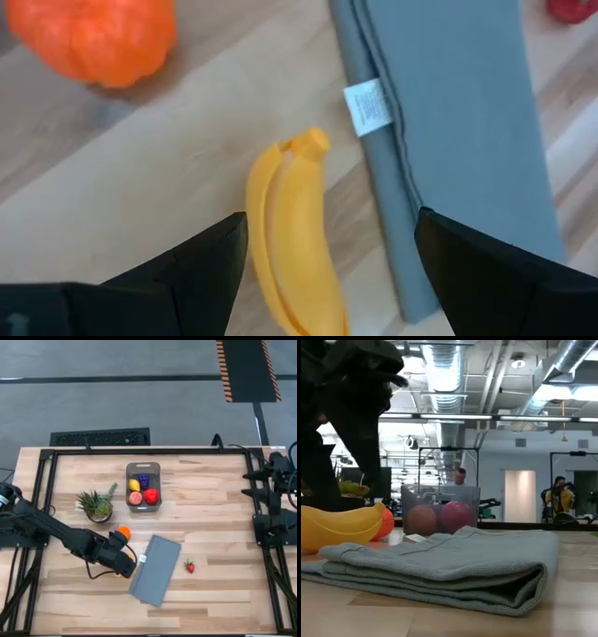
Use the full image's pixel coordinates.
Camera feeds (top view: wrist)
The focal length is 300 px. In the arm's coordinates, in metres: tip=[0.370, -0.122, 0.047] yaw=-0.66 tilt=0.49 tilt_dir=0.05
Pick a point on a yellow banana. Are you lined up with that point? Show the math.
Yellow banana: at (294, 244)
Where the gripper would land: (311, 216)
Offset right in the image ≈ -0.008 m
Offset up in the image ≈ -0.011 m
Image right, in the arm's axes = (cos(yaw), sin(yaw)) = (cos(-0.66), sin(-0.66)) = (0.790, -0.613)
Image up, in the arm's axes = (-sin(yaw), cos(yaw)) = (0.613, 0.790)
Move = offset right × image right + offset up × image up = -0.008 × (0.790, -0.613) + (-0.011) × (0.613, 0.790) = (-0.013, -0.004) m
New position = tip + move = (0.370, -0.122) + (-0.013, -0.004) = (0.357, -0.126) m
Distance to move = √((-0.013)² + (-0.004)²) = 0.014 m
Lined up (within 0.02 m)? 0.014 < 0.02, so yes
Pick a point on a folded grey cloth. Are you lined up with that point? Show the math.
Folded grey cloth: at (448, 140)
Where the gripper would land: (311, 216)
Offset right in the image ≈ 0.096 m
Offset up in the image ≈ 0.034 m
Image right, in the arm's axes = (cos(yaw), sin(yaw)) = (cos(-0.66), sin(-0.66)) = (0.790, -0.613)
Image up, in the arm's axes = (-sin(yaw), cos(yaw)) = (0.613, 0.790)
Move = offset right × image right + offset up × image up = 0.096 × (0.790, -0.613) + 0.034 × (0.613, 0.790) = (0.097, -0.032) m
New position = tip + move = (0.370, -0.122) + (0.097, -0.032) = (0.467, -0.154) m
Distance to move = √(0.097² + (-0.032)²) = 0.102 m
Lined up (within 0.02 m)? 0.102 ≥ 0.02, so no
